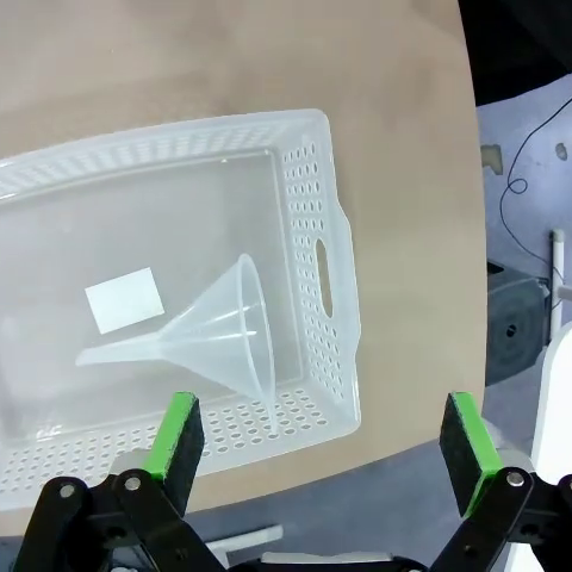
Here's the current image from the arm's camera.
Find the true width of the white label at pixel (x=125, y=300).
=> Just about 1.4 inches.
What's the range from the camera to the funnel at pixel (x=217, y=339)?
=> That's 12.7 inches.
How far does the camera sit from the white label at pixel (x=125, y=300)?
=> About 11.6 inches from the camera.
